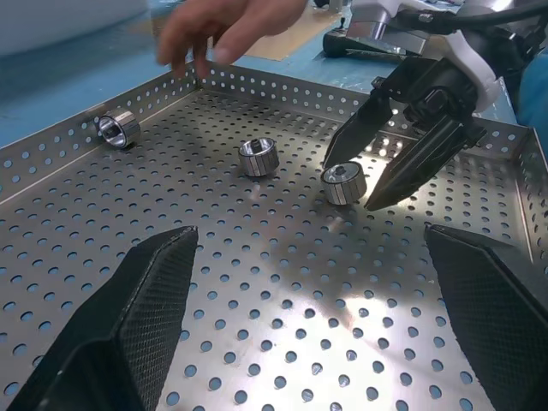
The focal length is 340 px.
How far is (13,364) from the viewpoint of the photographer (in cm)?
17.3

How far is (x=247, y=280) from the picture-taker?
21.7cm

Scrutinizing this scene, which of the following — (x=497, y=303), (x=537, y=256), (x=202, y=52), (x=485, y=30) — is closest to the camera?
(x=497, y=303)

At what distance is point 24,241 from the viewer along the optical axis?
0.778 feet

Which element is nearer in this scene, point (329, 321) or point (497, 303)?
point (497, 303)

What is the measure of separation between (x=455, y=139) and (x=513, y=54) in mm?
59

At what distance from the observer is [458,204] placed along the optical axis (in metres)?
0.284

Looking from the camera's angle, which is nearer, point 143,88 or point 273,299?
point 273,299

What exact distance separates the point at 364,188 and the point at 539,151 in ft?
0.549

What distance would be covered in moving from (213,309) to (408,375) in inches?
4.46

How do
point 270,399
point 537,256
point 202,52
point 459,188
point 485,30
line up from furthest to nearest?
point 202,52
point 459,188
point 537,256
point 485,30
point 270,399

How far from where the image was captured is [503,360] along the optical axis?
0.066 meters

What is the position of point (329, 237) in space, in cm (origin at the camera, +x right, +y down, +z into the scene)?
(4.0, 2.2, 24.9)

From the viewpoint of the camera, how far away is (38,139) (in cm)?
27.7

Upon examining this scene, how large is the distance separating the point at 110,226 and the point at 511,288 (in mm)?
253

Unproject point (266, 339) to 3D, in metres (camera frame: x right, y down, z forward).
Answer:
(-0.005, 0.074, 0.187)

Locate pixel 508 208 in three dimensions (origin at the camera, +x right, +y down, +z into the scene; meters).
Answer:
(0.198, 0.000, 0.283)

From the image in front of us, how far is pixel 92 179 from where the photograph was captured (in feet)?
0.970

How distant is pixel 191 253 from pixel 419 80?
0.662ft

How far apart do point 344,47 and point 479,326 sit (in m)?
0.616

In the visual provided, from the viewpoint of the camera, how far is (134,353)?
61 mm

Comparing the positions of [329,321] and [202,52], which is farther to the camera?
[202,52]

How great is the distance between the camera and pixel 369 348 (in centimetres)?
18.5
